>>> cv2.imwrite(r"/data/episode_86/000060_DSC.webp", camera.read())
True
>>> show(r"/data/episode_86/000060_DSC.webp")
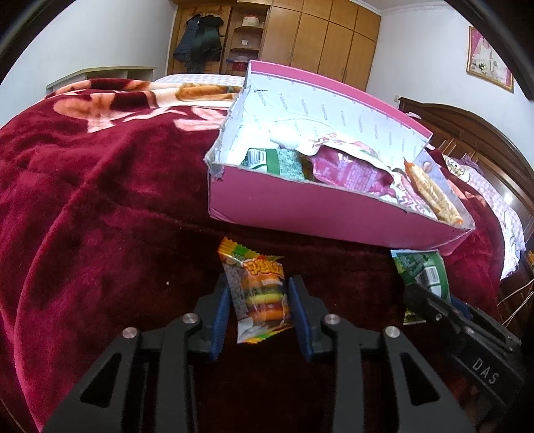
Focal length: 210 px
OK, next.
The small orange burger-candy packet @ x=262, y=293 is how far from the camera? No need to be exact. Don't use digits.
four inches
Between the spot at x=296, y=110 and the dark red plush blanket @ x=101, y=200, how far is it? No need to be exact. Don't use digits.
nine inches
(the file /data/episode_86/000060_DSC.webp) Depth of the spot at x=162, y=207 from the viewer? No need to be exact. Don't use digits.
five inches
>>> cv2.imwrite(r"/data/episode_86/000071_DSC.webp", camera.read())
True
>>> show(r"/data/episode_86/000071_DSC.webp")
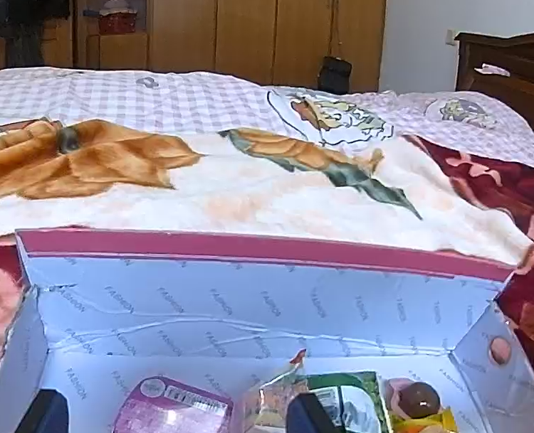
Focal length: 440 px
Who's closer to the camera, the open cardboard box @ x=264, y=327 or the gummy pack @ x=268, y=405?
the gummy pack
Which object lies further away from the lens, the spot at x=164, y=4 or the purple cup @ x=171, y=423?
the spot at x=164, y=4
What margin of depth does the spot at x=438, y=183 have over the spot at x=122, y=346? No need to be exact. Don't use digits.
eighteen inches
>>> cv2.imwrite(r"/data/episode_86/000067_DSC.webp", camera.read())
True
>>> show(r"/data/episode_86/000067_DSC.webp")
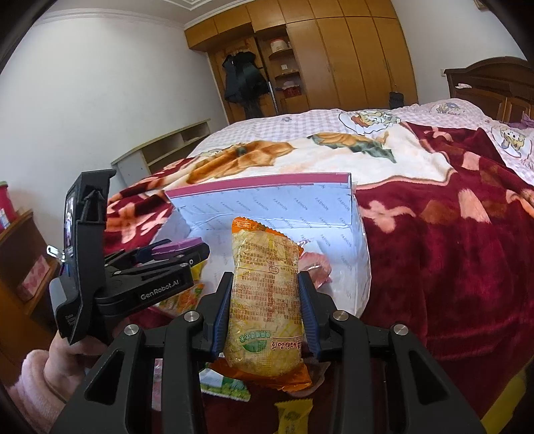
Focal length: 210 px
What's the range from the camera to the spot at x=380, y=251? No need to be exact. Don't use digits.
eight inches
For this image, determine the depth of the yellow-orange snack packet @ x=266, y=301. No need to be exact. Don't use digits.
four inches
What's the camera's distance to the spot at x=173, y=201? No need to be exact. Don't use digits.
twelve inches
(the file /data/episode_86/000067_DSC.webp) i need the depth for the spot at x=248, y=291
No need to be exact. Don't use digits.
four inches
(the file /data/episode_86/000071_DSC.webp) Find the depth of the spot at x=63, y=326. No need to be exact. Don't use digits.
nine inches
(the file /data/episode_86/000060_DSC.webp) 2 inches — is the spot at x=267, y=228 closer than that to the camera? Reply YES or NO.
NO
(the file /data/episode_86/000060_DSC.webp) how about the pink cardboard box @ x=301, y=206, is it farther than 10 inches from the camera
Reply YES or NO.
NO
